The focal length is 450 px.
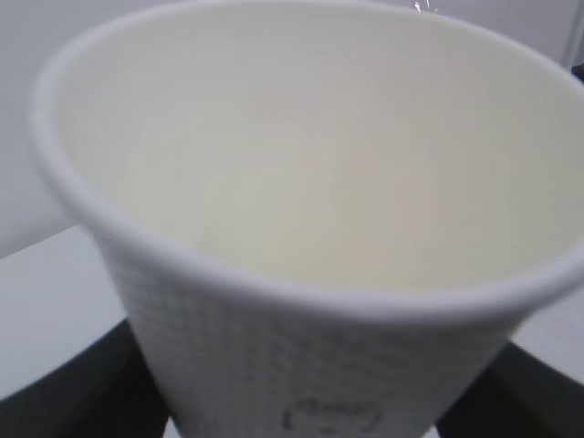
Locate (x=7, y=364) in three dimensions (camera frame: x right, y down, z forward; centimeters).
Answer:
(-19.2, 10.9, 30.6)

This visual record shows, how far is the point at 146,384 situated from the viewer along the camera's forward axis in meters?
0.084

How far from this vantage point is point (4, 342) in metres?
0.322

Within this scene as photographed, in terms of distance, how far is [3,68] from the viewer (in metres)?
0.358

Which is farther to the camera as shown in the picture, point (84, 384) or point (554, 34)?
point (554, 34)

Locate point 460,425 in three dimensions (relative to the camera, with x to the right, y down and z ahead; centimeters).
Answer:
(3.1, 4.1, 8.3)

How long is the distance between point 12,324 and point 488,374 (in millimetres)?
360

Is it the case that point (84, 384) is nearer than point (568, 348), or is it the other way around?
point (84, 384)

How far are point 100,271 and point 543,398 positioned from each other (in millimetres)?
376

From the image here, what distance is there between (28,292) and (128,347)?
0.341 m

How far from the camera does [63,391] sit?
7.0cm

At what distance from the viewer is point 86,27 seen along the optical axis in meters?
0.391

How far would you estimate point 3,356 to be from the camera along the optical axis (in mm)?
312

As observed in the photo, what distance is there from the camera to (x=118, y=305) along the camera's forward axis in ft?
1.154

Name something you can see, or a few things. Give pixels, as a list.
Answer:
- cup [301,182]

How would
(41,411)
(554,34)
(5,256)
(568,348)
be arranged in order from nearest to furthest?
1. (41,411)
2. (568,348)
3. (5,256)
4. (554,34)

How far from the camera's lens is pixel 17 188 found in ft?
1.330
